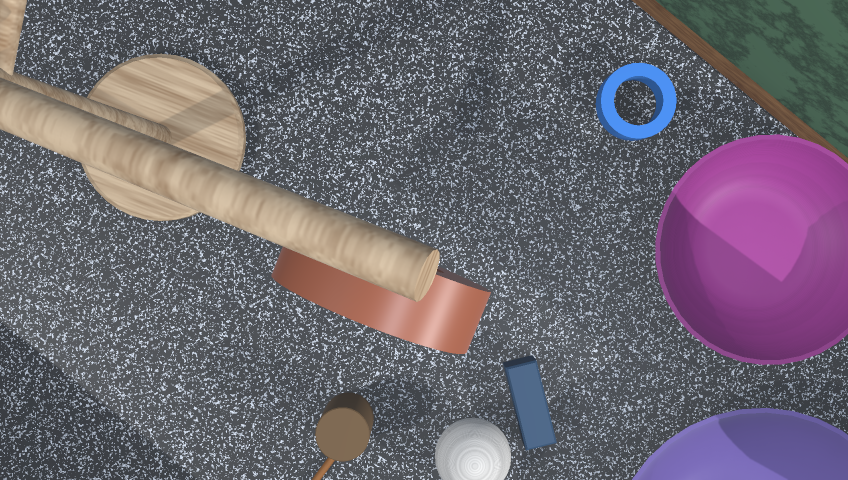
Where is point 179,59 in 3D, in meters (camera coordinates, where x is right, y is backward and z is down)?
(-0.160, -0.618, -0.118)

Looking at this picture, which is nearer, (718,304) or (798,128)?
(718,304)

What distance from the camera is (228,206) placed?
23.5 centimetres

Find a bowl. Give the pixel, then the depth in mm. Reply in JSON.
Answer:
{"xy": [759, 249], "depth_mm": 630}

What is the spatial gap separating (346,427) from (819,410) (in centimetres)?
31.9

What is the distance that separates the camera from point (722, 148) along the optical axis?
597 millimetres

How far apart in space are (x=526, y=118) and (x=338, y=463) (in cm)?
26.4

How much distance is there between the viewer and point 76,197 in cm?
63.3

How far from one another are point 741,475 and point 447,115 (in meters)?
0.31

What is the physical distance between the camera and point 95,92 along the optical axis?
618 millimetres

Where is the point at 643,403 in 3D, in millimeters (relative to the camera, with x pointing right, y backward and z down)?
(148, -636, 110)

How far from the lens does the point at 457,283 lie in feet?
0.83

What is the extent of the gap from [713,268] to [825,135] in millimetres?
985

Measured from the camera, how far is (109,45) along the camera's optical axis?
2.070 feet

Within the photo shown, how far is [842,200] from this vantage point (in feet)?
2.01

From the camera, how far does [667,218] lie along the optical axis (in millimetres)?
604

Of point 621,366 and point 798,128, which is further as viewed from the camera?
point 798,128

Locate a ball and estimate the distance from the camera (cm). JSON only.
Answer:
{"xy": [472, 451], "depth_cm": 58.9}
